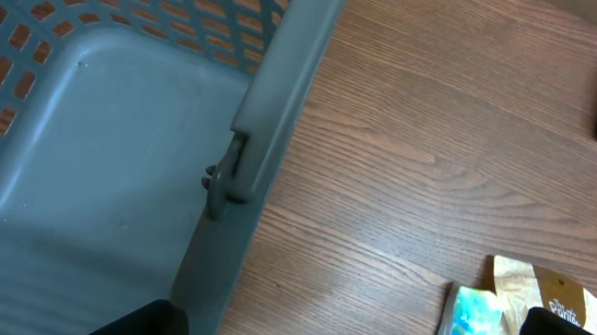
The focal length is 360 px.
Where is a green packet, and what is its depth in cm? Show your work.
Pixel: (469, 331)
Opposite edges: (442, 318), (498, 333)
Apparent span = √((498 − 442)² + (333 − 318)²) = 58 px
True span ≈ 5.6 cm
Depth = focal length × true span ÷ apparent span = 360 × 5.6 ÷ 58 = 34.8 cm
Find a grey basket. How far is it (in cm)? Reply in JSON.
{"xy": [133, 75], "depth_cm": 37.7}
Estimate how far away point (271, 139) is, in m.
0.167
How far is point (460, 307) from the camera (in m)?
0.355
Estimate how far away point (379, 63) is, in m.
0.414
